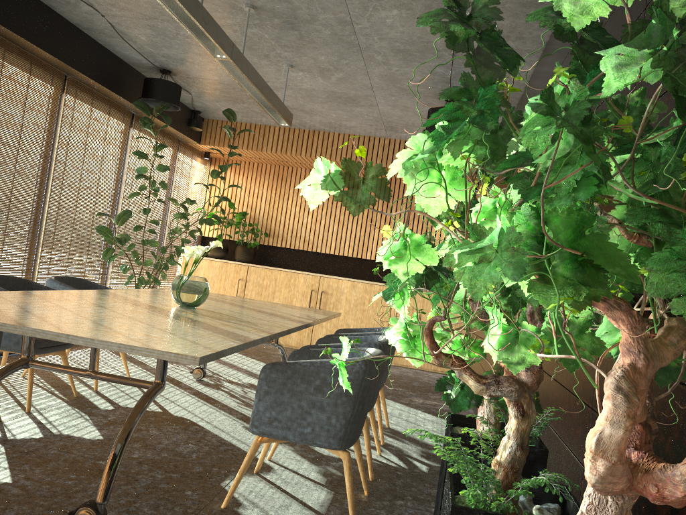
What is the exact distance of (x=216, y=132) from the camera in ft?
31.3

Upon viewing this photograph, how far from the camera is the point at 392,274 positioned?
59.7 inches

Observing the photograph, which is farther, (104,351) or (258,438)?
(104,351)

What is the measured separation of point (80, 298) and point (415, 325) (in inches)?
129

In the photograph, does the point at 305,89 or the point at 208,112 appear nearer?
the point at 305,89

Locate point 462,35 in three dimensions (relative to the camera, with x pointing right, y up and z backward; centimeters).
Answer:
(16, 30, -79)

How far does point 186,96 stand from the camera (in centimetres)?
840

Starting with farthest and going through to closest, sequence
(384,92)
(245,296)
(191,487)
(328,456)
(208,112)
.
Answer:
(245,296) > (208,112) > (384,92) > (328,456) > (191,487)

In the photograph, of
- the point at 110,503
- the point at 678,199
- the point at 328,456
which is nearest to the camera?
the point at 678,199

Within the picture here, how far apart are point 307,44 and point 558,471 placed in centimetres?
454

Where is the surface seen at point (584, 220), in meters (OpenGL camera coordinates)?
(0.31, 0.05, -0.75)

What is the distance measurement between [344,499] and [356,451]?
11.6 inches

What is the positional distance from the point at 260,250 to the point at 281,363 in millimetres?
7653

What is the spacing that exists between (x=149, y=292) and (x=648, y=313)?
178 inches

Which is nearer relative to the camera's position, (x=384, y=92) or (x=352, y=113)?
(x=384, y=92)

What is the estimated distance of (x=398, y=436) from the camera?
17.3 ft

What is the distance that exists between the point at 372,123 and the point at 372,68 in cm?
223

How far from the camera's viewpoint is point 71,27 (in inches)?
240

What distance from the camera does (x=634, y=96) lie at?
42.6 inches

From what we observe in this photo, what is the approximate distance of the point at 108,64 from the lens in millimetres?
6832

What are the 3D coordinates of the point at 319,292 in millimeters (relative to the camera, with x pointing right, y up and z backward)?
(-378, -565, -9726)

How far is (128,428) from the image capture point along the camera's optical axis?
2.94m

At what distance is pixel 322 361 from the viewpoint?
320cm
